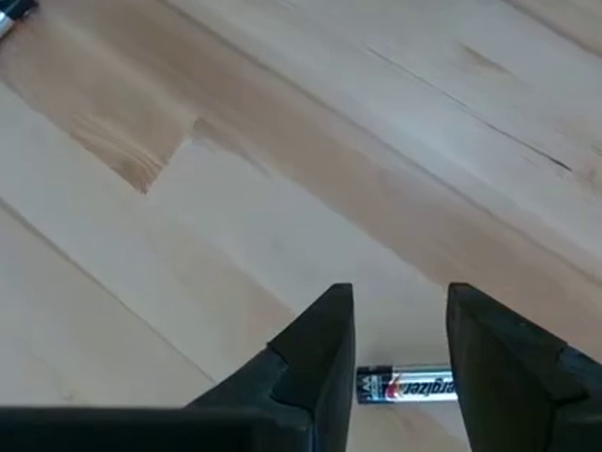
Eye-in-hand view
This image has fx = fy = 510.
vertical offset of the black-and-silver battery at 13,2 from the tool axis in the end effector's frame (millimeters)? 70 millimeters up.
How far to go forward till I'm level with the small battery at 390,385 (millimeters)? 60 millimeters.
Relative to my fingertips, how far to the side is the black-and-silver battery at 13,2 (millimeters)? 172 millimeters to the left.
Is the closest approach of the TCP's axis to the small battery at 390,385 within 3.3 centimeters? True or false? False.
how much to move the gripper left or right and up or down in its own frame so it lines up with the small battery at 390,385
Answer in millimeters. 5 millimeters to the right and 67 millimeters down.
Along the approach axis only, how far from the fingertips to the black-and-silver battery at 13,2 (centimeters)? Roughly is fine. 17 centimeters.
